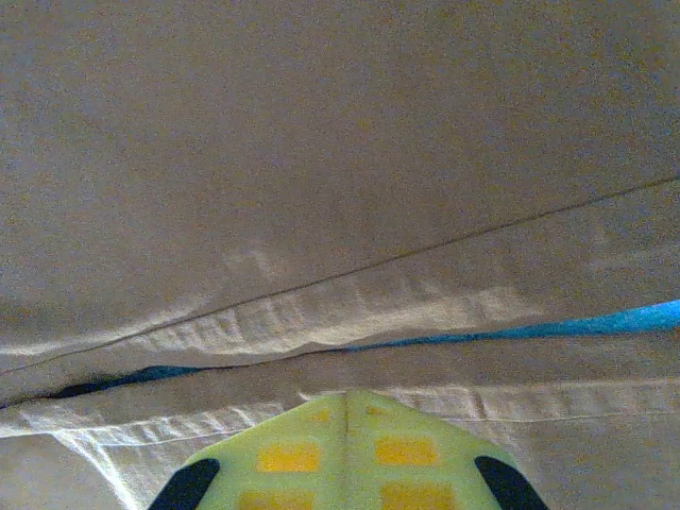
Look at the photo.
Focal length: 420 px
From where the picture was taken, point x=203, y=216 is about 7.3 in away.
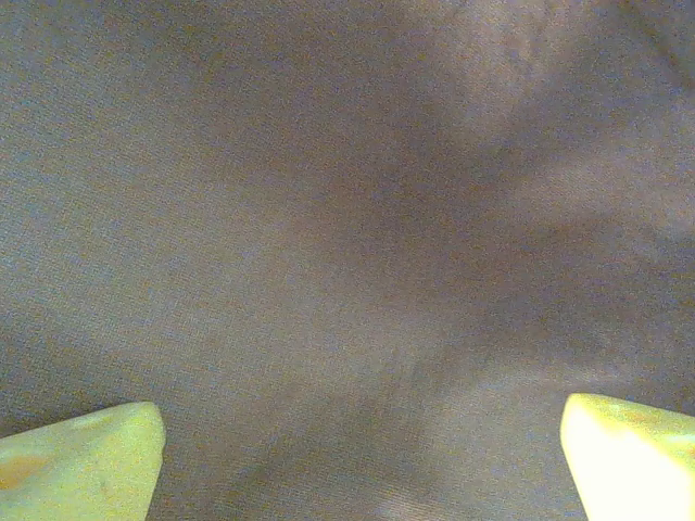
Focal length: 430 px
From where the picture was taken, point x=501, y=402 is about 5.6 in away.
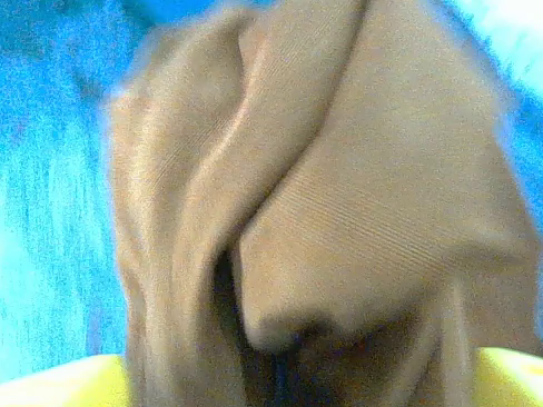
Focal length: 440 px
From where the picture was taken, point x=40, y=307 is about 14.1 in away.
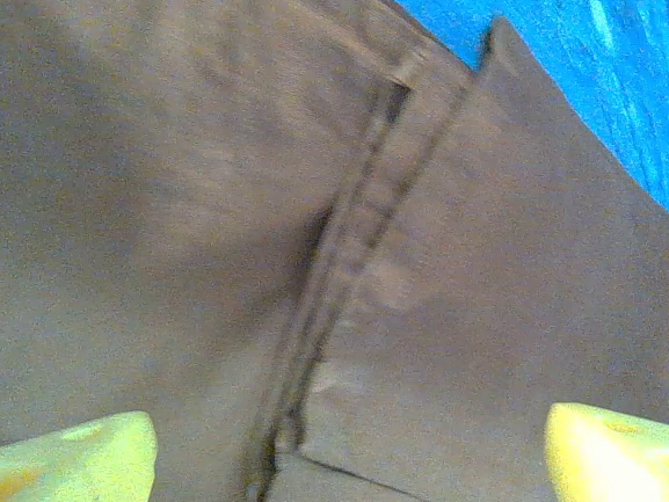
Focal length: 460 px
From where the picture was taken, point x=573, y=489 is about 3.2 in away.
